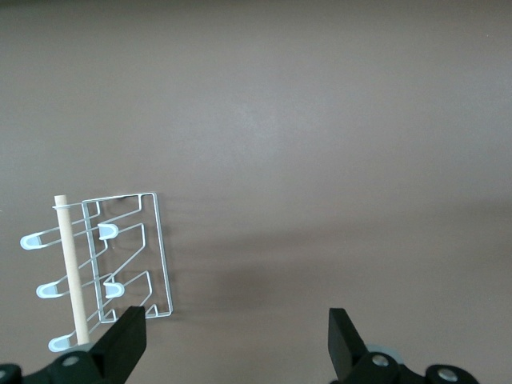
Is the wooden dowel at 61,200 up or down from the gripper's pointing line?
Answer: Up.
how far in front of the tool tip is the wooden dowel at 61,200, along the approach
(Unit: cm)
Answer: Around 22.3 cm.
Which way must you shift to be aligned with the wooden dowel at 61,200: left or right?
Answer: Left.
